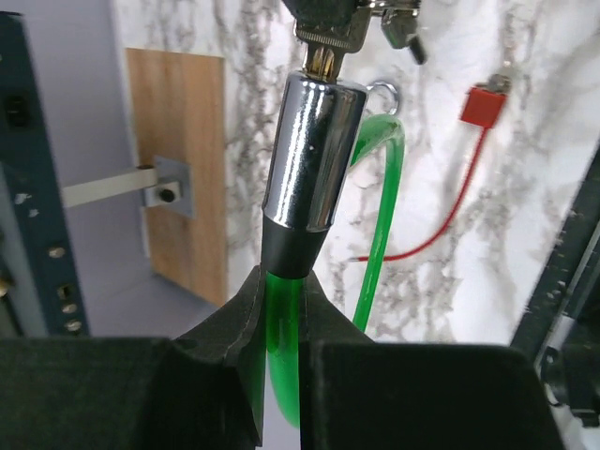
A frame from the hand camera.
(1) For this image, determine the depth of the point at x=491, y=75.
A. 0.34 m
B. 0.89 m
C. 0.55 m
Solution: A
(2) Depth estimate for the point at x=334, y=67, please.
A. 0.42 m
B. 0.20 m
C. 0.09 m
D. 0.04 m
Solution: C
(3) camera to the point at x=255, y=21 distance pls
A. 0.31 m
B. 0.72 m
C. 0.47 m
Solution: C
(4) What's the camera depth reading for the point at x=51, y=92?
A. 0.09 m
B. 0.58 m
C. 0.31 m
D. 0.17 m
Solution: B
